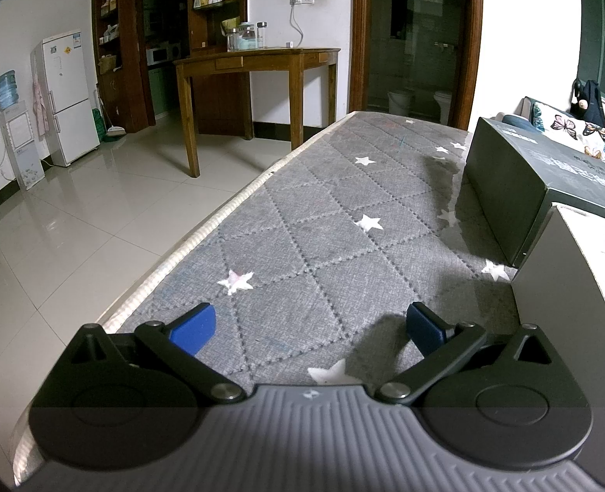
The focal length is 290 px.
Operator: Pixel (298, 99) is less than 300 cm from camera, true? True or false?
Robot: true
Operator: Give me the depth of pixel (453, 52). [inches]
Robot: 103.0 in
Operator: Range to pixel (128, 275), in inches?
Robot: 42.8 in
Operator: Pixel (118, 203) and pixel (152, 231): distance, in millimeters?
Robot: 506 mm
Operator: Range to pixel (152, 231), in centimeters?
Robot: 133.4 cm
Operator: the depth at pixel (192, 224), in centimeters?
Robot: 137.3 cm
